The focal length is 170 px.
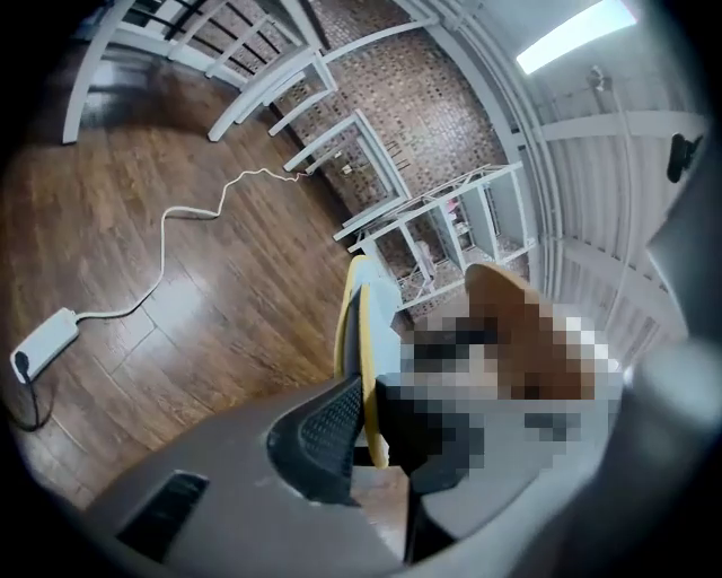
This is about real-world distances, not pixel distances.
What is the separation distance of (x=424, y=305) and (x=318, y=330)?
7.927 ft

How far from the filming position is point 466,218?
81.07 inches

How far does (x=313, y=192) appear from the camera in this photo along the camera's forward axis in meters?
1.54

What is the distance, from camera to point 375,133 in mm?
1060

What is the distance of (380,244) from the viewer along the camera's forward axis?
7.847 ft

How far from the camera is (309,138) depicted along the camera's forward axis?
1702 mm

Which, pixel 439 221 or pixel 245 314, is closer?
pixel 245 314

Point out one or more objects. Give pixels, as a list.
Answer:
- slipper (363, 339)

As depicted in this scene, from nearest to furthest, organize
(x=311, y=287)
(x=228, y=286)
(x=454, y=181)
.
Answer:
(x=228, y=286), (x=311, y=287), (x=454, y=181)

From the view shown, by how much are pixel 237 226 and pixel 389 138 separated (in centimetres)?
207.1

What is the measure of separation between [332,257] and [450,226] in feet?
4.00

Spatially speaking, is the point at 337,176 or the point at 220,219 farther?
the point at 337,176

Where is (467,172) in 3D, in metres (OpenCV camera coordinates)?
(1.353, -1.523, 1.798)

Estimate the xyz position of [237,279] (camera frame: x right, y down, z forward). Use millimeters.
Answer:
(-458, -29, 530)

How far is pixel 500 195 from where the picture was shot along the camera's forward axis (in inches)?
64.37

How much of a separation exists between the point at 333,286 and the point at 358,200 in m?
1.49

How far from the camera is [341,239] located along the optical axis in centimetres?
168.2

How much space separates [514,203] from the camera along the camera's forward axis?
56.17 inches
